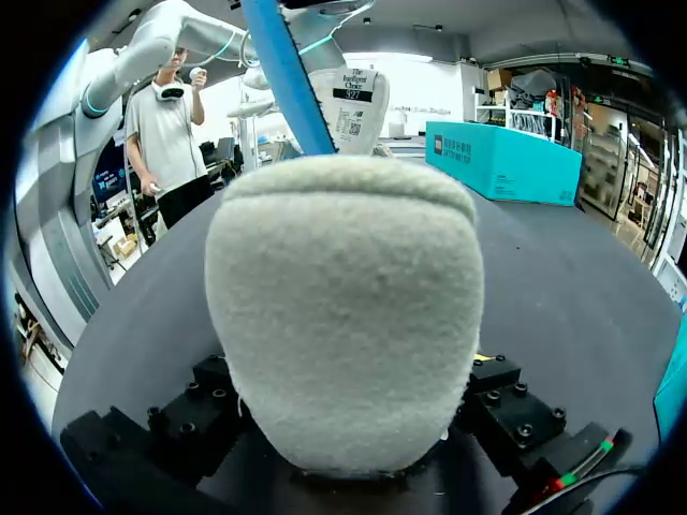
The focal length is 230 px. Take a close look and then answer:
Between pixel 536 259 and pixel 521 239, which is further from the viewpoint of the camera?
pixel 521 239

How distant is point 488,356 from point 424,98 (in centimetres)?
448.6

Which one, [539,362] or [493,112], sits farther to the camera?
[493,112]

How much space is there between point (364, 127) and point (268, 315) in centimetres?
14.7

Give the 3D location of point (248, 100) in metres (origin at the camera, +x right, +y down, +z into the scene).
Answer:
(-0.903, -1.353, 1.329)

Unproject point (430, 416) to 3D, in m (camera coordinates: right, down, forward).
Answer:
(0.020, 0.041, 0.048)

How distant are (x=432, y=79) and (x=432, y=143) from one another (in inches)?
164.65

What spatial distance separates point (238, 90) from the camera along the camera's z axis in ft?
4.255

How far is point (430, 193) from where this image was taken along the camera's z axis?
4.4cm

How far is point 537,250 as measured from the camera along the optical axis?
213mm

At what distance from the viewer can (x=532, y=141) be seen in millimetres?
278

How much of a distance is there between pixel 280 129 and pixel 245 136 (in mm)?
2539

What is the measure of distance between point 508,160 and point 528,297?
29.1cm

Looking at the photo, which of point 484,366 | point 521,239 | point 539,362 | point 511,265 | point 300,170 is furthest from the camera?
point 521,239

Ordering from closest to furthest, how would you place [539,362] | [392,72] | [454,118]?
[539,362]
[392,72]
[454,118]

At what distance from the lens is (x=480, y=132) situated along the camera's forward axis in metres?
0.326

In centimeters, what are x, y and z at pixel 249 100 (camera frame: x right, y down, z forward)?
(-89.3, -135.1, 133.0)

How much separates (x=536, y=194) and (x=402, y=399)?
499mm

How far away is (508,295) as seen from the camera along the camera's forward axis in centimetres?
16.2

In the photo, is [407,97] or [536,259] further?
[407,97]

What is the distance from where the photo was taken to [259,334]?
45 millimetres

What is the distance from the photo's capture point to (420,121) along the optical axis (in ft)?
11.016

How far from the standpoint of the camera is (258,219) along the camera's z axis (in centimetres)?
4.2
